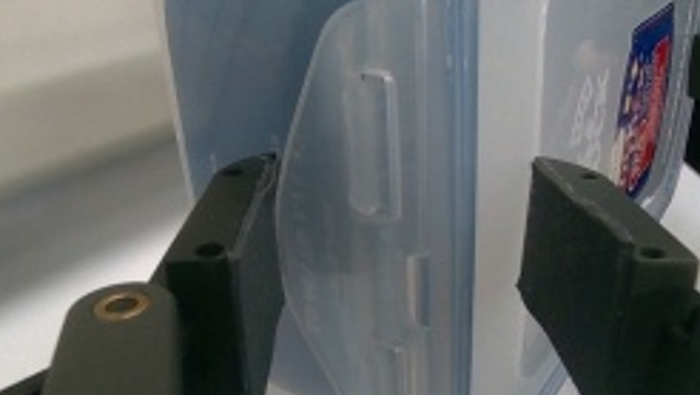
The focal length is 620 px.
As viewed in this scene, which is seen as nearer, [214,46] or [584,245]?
[584,245]

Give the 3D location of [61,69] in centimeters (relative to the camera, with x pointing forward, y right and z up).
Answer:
(29.1, -13.4, 5.9)

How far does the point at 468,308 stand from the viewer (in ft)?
0.43

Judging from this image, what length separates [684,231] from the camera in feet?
1.54

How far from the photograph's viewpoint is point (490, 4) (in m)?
0.11

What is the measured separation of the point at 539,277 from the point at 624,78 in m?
0.12

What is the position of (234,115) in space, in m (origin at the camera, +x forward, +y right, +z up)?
(0.151, -0.028, 0.020)

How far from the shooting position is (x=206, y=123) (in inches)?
6.30

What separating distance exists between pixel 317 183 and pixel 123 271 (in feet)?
0.50

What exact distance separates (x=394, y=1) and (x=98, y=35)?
257 millimetres

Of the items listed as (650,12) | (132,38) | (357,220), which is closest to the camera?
(357,220)

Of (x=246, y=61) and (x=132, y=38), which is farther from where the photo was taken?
(x=132, y=38)

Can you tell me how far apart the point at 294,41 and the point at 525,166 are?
0.222ft

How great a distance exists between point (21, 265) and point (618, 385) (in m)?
0.22

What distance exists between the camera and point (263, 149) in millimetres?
150

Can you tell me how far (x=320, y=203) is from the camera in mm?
135

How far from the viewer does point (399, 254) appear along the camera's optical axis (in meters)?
0.13

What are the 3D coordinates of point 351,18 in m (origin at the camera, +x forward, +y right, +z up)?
(0.110, 0.000, 0.032)

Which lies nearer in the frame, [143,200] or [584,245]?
[584,245]

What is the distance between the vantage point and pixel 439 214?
0.390ft

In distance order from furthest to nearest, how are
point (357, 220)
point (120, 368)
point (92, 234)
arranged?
point (92, 234)
point (357, 220)
point (120, 368)

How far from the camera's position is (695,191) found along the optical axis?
52.1 cm

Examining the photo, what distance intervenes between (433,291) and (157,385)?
0.247 feet
